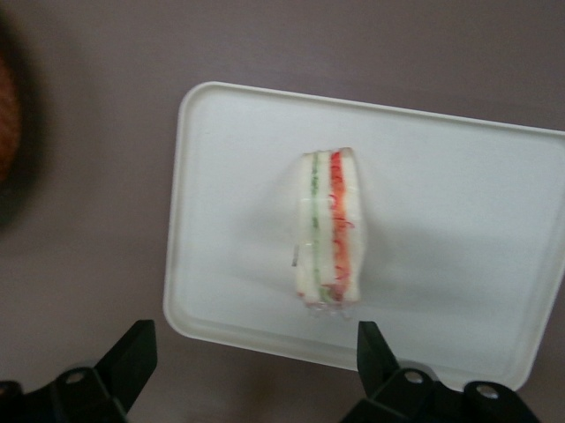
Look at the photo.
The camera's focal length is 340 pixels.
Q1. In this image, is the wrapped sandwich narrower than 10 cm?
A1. yes

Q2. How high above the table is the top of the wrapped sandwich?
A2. 9.8 cm

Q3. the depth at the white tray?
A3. 33.5 cm

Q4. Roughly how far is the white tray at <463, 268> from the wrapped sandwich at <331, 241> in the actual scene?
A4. 16.3 cm

